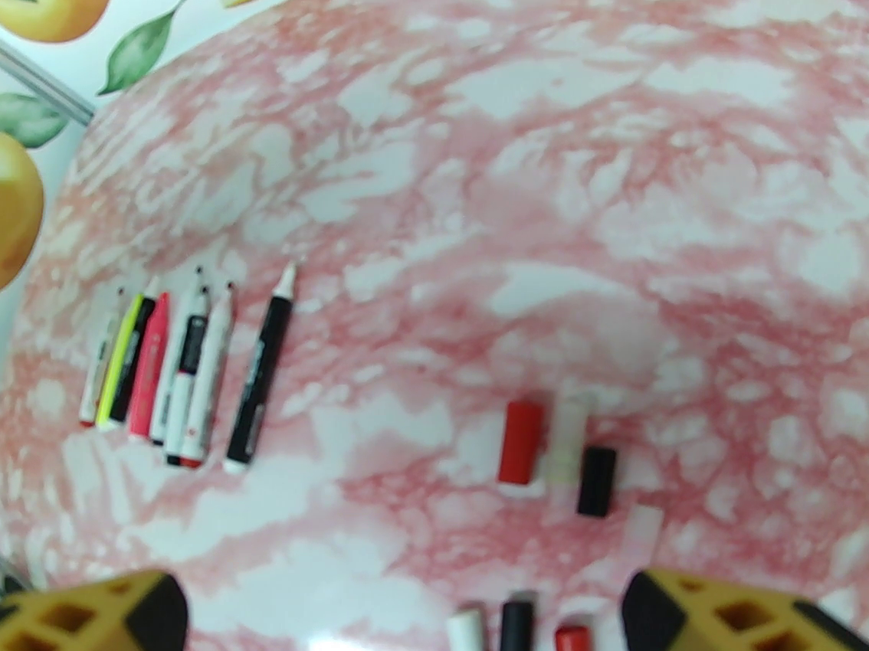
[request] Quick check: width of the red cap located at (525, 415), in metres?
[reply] 0.017 m
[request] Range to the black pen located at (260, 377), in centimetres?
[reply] 30.2 cm
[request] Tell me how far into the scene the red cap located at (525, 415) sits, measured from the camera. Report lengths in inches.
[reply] 8.9 in
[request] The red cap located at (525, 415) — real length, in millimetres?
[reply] 37 mm
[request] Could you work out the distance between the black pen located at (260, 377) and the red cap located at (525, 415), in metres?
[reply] 0.161 m
